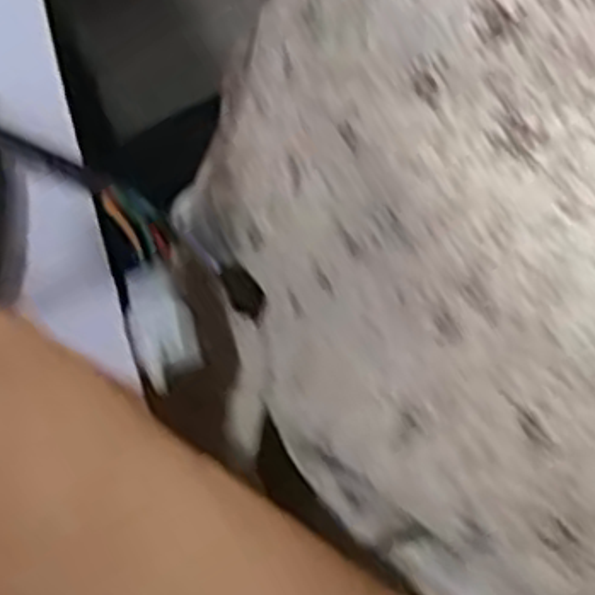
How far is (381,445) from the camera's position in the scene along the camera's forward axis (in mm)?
232

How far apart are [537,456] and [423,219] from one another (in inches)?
2.01

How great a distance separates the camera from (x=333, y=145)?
22.9 centimetres

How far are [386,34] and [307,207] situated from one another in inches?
2.29

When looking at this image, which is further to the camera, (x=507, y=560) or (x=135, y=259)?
(x=135, y=259)

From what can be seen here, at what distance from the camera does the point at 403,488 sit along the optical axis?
0.738ft

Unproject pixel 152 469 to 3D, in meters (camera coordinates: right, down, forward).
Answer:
(-0.032, 0.038, 0.220)

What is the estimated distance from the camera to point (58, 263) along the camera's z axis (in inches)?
12.22

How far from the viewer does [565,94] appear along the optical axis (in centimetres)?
18.7

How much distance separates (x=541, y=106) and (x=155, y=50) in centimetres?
71.5

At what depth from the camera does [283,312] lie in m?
0.291

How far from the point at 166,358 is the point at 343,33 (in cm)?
12.1

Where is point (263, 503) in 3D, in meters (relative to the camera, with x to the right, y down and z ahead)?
(-0.008, 0.046, 0.226)

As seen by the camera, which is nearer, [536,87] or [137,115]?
[536,87]

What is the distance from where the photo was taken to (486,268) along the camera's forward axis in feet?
0.638

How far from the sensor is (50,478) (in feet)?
0.705

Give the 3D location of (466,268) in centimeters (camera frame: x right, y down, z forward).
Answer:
(3.2, -0.5, 20.0)

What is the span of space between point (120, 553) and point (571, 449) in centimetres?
9.5

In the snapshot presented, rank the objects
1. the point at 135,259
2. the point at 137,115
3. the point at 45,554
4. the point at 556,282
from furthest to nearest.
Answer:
the point at 137,115 > the point at 135,259 > the point at 45,554 > the point at 556,282

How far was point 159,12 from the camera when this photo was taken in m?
0.882

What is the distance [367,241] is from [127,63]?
26.53 inches

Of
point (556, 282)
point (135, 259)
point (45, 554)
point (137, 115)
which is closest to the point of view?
point (556, 282)

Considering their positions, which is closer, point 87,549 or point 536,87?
point 536,87
